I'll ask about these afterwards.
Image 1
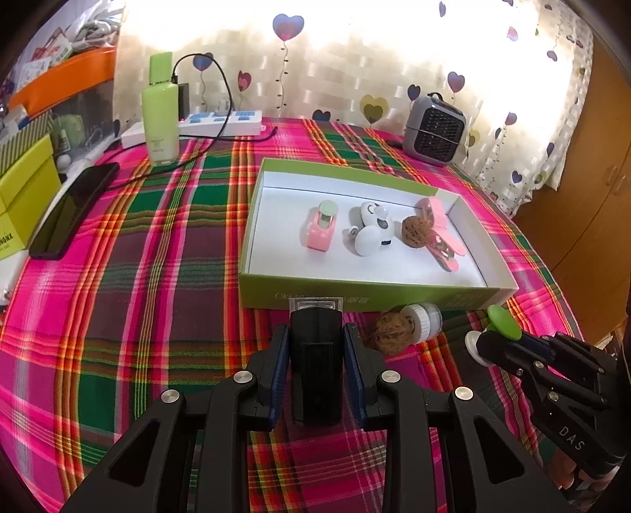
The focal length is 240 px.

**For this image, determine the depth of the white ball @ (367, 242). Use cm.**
19.2

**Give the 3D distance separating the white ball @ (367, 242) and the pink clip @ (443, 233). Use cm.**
8.9

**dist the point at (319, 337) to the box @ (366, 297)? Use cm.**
5.4

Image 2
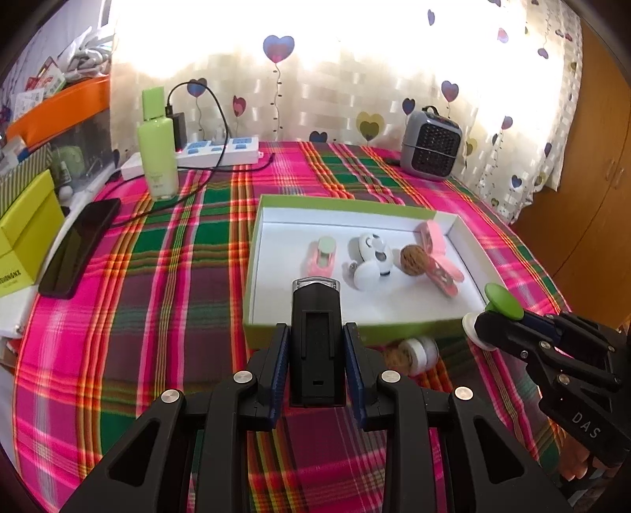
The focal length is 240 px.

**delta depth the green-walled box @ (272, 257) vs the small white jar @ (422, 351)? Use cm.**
7.8

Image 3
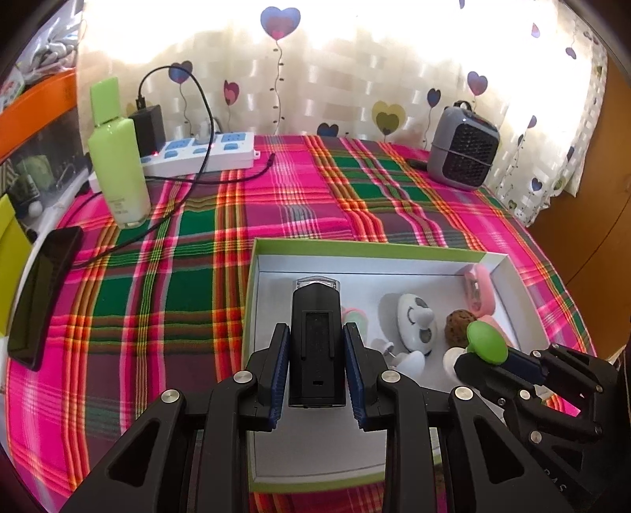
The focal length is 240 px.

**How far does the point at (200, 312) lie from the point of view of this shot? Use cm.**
15.5

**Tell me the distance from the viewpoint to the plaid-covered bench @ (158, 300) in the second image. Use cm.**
17.6

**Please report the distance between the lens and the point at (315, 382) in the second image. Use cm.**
10.0

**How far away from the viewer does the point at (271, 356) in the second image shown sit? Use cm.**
9.1

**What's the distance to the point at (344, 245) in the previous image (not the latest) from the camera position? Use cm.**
24.7

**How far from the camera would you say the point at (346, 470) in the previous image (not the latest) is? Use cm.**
11.1

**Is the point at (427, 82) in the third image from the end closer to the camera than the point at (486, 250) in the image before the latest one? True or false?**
False.

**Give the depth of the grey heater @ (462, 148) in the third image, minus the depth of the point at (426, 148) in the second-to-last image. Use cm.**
-9.1

